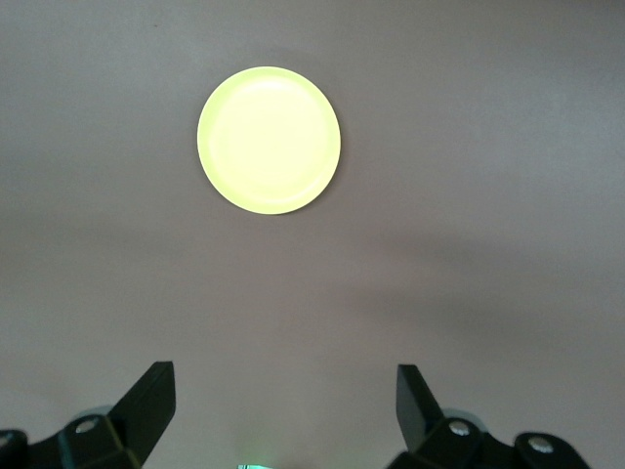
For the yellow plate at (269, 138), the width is 18 cm.
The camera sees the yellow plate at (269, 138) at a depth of 49 cm.
